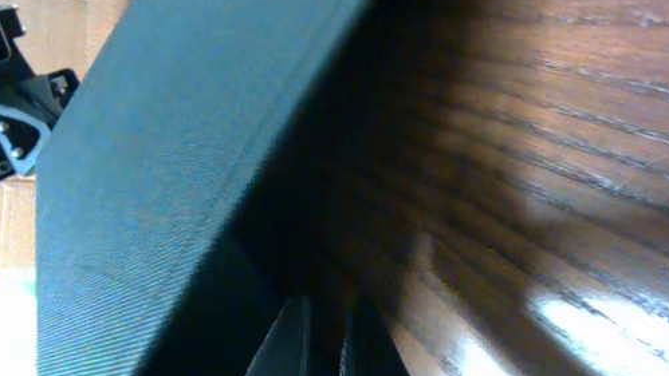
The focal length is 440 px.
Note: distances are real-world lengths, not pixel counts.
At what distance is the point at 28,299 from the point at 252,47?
1.176m

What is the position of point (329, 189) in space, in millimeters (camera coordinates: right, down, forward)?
(-2, 0, 141)

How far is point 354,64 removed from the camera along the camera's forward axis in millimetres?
128

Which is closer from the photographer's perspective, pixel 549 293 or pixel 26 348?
pixel 549 293

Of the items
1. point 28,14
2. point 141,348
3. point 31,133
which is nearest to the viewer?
point 141,348

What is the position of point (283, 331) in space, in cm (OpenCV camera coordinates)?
(-0.9, 2.6, 7.9)

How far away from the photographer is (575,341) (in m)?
0.080

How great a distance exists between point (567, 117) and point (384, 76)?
0.051m

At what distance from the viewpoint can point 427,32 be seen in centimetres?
10.4

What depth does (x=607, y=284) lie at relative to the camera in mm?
75

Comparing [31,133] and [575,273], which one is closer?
[575,273]

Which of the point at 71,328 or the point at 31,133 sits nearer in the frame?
the point at 71,328

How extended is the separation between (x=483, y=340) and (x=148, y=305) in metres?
0.069

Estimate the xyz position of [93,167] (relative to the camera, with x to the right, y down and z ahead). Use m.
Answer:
(-0.081, -0.007, 0.140)

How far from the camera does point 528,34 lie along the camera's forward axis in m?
0.084

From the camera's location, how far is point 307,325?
8.4 centimetres

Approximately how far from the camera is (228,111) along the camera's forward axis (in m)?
0.089

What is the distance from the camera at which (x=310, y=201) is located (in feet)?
0.498

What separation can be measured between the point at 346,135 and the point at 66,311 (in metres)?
0.089

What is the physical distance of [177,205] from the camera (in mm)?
89

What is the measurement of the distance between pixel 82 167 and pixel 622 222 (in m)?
0.157

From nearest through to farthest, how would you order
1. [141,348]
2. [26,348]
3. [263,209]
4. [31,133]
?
[141,348] → [263,209] → [31,133] → [26,348]
